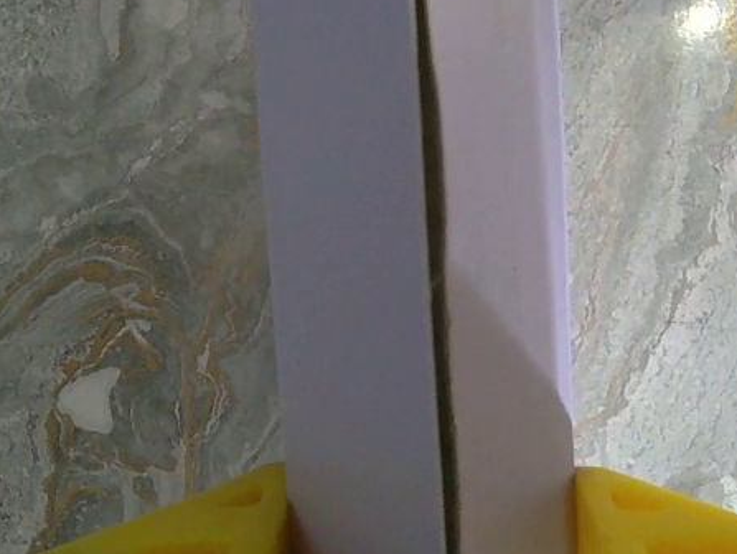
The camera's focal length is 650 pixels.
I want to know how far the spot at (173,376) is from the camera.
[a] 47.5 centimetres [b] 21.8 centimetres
b
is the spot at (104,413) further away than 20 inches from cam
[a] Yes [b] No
b
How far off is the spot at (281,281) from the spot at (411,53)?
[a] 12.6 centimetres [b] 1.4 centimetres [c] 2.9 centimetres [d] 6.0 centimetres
c
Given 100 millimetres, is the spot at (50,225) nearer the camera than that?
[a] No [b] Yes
a
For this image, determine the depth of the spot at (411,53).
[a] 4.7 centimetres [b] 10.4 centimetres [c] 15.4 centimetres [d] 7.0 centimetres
d
